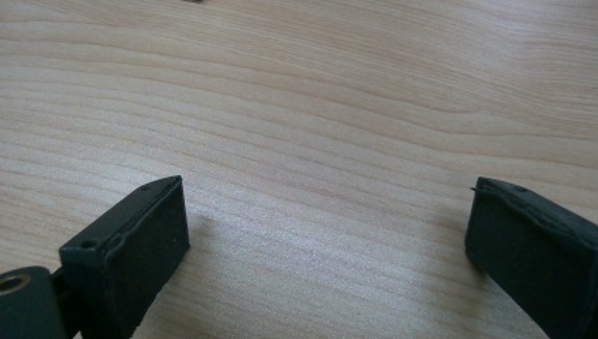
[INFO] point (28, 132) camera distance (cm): 11.8
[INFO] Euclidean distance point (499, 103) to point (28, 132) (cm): 18.6
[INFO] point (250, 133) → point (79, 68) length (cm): 8.4
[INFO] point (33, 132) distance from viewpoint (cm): 11.8
